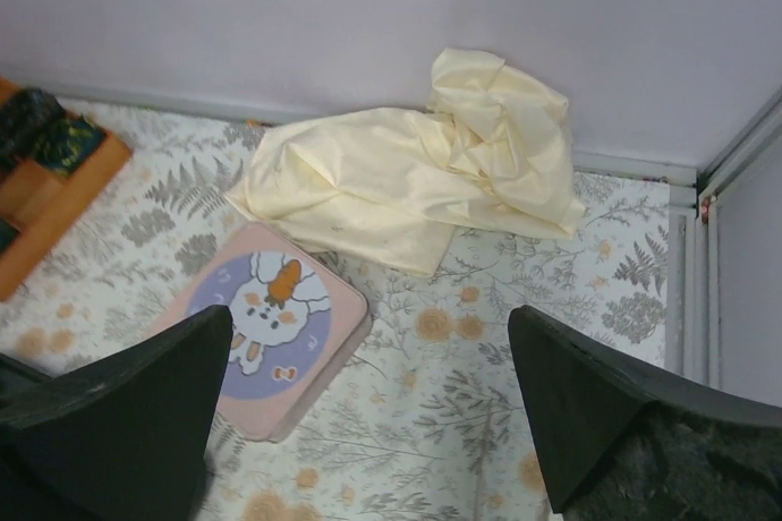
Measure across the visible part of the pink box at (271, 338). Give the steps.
True size ≈ 19.1 cm
Endpoints: (198, 274), (326, 385)
Size in the image = √((326 − 198)² + (385 − 274)²) = 169 px
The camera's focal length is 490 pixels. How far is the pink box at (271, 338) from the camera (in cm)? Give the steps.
Distance = focal length × true size / size in the image = 490 × 19.1 / 169 = 55.4 cm
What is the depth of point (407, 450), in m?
0.51
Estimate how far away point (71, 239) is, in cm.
66.1
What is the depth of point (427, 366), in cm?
54.0
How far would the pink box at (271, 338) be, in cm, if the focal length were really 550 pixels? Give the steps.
Distance = focal length × true size / size in the image = 550 × 19.1 / 169 = 62.2 cm
